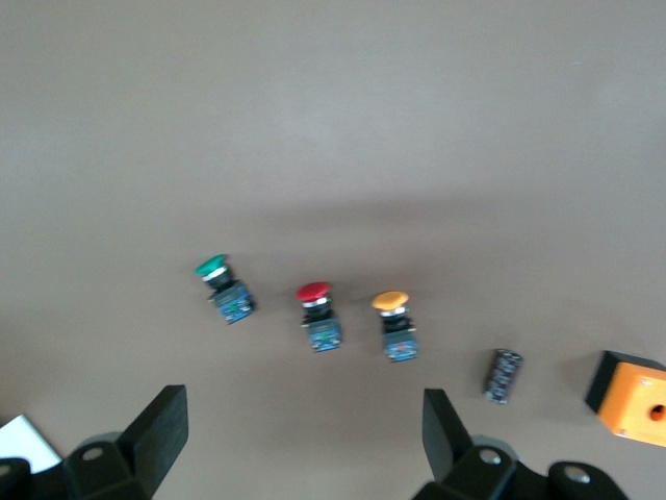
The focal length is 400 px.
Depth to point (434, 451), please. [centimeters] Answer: Approx. 13.4cm
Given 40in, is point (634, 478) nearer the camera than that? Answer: Yes
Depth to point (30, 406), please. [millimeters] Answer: Approx. 549mm
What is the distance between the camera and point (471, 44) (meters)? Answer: Approx. 0.427m
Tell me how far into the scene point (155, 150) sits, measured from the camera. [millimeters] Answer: Approx. 465mm
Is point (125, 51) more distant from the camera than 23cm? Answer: Yes
